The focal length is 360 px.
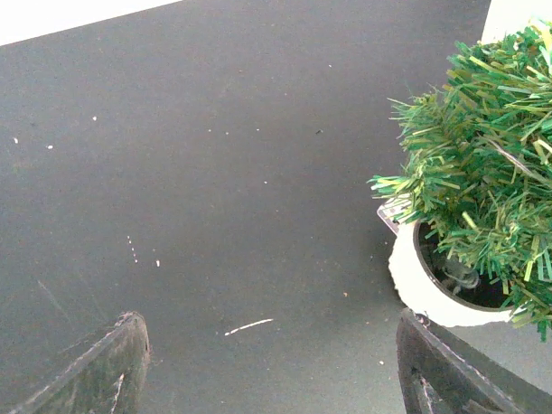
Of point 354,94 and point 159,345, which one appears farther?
point 354,94

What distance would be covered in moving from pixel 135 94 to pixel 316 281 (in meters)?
0.308

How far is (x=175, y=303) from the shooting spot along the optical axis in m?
0.302

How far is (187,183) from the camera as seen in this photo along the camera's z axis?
14.40 inches

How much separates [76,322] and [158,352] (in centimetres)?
7.4

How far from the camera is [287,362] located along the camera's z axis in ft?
0.933

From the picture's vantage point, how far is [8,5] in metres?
0.435

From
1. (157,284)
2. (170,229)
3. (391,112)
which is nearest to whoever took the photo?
(157,284)

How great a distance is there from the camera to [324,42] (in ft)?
1.668

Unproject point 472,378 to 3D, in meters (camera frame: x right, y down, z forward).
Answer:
(0.034, 0.029, 0.060)

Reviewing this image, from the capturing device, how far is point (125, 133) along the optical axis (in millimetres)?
394

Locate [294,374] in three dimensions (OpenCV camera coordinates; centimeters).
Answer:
(1.5, 13.3, 28.0)

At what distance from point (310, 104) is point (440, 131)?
25.7 cm

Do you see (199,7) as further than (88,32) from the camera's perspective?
Yes

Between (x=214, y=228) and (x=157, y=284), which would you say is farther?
(x=214, y=228)

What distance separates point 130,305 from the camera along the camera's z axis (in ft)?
0.975

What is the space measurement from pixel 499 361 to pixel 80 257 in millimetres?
376

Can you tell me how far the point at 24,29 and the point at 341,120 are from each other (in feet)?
1.418

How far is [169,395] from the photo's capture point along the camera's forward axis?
26.5 centimetres

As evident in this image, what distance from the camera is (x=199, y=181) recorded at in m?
0.369

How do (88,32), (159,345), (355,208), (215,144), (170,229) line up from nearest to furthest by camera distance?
(159,345) < (170,229) < (355,208) < (215,144) < (88,32)

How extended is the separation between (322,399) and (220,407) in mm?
79

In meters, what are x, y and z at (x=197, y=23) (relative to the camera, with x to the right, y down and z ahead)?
(-0.113, -0.265, 0.509)
